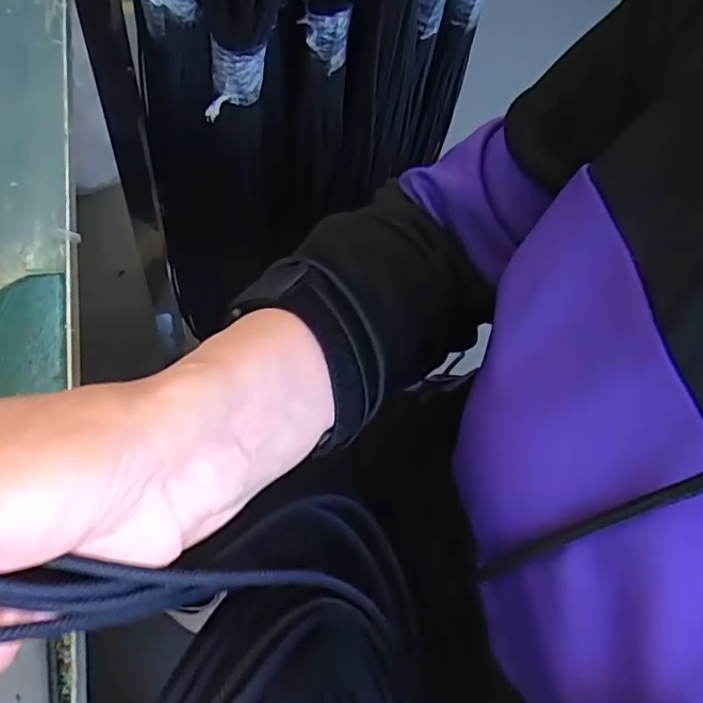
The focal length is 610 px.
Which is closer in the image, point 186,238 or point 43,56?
point 43,56

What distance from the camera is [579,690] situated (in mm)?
190

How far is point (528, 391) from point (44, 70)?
0.41 metres

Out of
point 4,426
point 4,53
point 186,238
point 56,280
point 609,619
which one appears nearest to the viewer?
point 4,426

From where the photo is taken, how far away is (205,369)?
0.596 ft

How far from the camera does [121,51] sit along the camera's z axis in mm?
529

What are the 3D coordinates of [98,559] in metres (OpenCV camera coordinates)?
(-0.068, 0.055, 0.158)

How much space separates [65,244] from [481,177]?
0.791ft

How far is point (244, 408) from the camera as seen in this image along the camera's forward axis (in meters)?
0.19

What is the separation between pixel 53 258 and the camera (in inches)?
13.48

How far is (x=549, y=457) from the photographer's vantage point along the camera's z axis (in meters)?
0.20

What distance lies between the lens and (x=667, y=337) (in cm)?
17.8

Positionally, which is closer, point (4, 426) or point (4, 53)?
point (4, 426)

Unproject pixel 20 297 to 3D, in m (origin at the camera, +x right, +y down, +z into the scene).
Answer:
(-0.192, -0.032, 0.328)

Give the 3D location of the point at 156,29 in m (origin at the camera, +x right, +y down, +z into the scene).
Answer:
(-0.163, -0.267, 0.471)

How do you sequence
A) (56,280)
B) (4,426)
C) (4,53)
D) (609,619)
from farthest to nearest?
(4,53) > (56,280) > (609,619) > (4,426)

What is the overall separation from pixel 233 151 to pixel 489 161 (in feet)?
1.39

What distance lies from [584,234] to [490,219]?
0.259ft

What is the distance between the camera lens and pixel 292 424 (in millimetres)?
211

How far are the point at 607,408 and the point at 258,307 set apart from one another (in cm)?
12.1

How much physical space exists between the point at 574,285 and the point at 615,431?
45 mm

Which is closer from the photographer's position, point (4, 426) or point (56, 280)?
point (4, 426)

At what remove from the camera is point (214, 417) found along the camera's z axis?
173 millimetres
